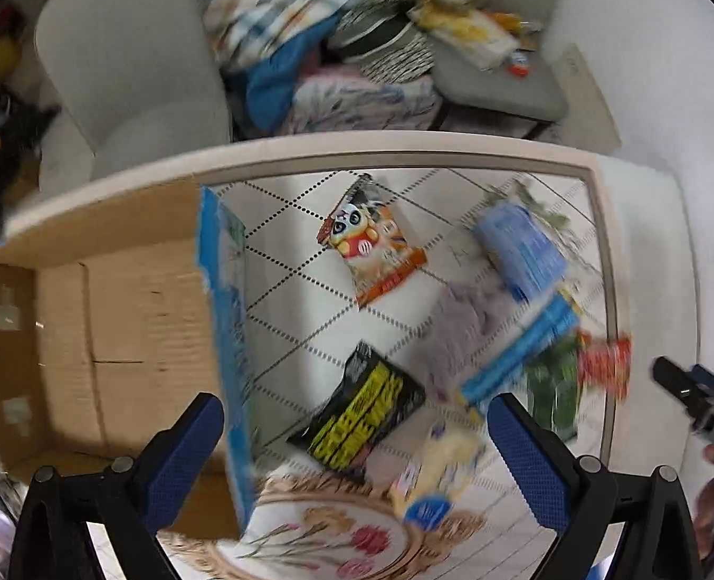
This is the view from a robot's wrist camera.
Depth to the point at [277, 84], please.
It's about 63.6 centimeters away.
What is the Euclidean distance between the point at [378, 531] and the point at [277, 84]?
I get 85.3 centimeters.
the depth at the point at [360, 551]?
It's roughly 27.0 centimeters from the lens.
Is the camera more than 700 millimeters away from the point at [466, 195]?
no
